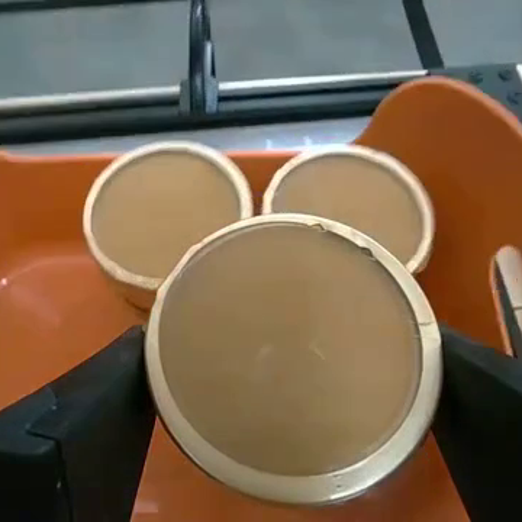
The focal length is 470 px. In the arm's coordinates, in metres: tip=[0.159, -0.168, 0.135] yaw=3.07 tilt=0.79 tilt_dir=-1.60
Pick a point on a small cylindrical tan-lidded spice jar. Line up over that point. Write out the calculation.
Small cylindrical tan-lidded spice jar: at (295, 357)
Going straight down, the gripper lands at: (293, 341)
Offset right in the image ≈ -0.001 m
Offset up in the image ≈ -0.005 m
Image right, in the arm's axes = (cos(yaw), sin(yaw)) = (cos(3.07), sin(3.07)) = (-0.997, 0.072)
Image up, in the arm's axes = (-sin(yaw), cos(yaw)) = (-0.072, -0.997)
Move = offset right × image right + offset up × image up = -0.001 × (-0.997, 0.072) + (-0.005) × (-0.072, -0.997) = (0.001, 0.005) m
Goal = tip + move = (0.159, -0.168) + (0.001, 0.005) = (0.160, -0.163) m
Length of the move = √(0.001² + 0.005²) = 0.005 m
Already lined up (within 0.02 m)? 0.005 < 0.02, so yes
